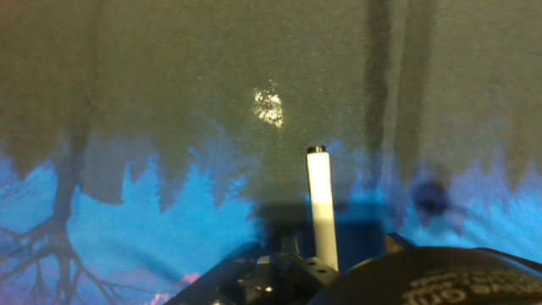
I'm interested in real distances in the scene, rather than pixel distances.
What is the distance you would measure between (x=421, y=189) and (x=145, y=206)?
0.20 meters

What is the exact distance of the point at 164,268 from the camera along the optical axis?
0.28m

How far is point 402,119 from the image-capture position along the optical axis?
28.0cm

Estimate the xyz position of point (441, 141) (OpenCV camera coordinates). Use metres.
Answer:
(0.121, -0.009, 0.281)

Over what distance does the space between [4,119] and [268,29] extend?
20.4 cm

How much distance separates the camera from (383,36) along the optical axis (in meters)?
0.28

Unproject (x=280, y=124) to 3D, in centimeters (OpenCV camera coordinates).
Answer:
(0.3, -2.1, 28.1)

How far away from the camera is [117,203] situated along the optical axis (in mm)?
279

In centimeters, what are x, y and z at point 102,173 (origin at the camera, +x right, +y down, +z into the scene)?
(-12.7, 1.4, 28.0)

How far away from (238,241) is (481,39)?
0.23 m

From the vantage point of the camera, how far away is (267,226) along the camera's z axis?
280mm

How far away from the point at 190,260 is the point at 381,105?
0.588ft

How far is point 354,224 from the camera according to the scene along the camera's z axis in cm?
28.0

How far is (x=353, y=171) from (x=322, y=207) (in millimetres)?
35

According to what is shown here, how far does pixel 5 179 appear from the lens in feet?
0.92

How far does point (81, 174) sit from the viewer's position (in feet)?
0.92

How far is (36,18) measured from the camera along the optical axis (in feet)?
0.92

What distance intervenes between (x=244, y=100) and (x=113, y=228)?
133 mm
